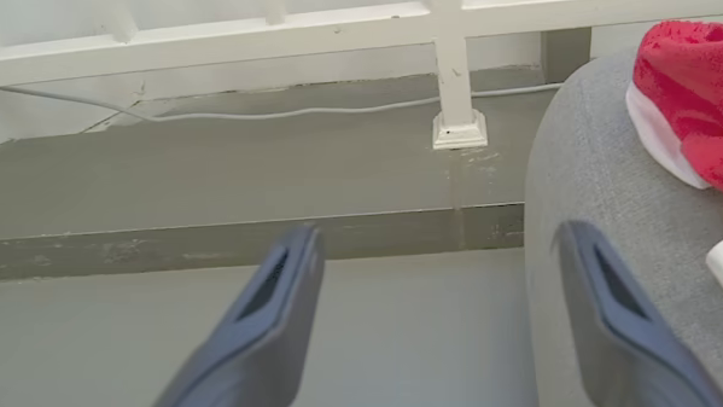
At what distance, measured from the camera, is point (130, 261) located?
817 millimetres

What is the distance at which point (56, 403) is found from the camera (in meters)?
0.69

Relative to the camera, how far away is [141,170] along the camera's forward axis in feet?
2.90

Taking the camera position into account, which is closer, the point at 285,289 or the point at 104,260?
the point at 285,289

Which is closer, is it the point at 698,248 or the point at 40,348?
the point at 698,248

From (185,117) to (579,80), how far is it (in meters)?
0.71

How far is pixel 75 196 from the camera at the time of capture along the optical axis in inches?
34.06

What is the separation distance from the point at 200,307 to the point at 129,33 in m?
0.36

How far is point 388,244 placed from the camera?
2.448 feet

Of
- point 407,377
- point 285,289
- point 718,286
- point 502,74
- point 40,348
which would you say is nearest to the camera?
point 285,289

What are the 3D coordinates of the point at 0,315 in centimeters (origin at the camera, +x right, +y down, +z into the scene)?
(-47.4, 14.8, 81.9)

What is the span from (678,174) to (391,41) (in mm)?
484

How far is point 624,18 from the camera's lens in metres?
0.66

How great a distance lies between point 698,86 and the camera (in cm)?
25.8

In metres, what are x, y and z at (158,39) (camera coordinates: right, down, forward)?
(-0.251, -0.204, 0.755)

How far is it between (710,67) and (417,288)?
503mm

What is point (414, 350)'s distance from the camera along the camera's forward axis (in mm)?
648

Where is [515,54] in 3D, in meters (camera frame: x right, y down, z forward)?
(0.255, -0.245, 0.953)

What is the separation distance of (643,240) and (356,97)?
696 millimetres

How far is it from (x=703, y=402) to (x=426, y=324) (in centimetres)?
61.3

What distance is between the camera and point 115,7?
0.75 metres

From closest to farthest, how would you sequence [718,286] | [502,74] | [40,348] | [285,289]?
[285,289] → [718,286] → [40,348] → [502,74]

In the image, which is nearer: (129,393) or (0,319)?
(129,393)
